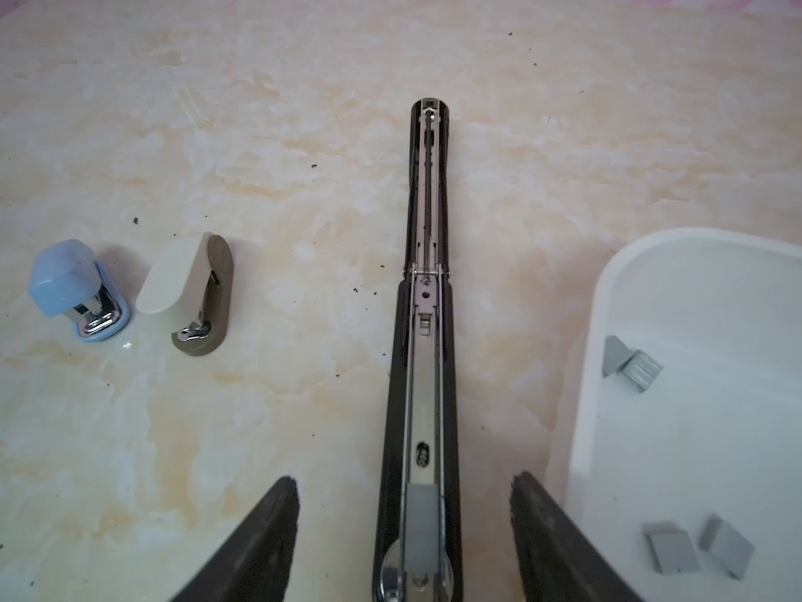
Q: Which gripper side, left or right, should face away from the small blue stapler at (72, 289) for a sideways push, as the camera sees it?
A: right
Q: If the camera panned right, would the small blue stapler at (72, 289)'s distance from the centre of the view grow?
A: yes
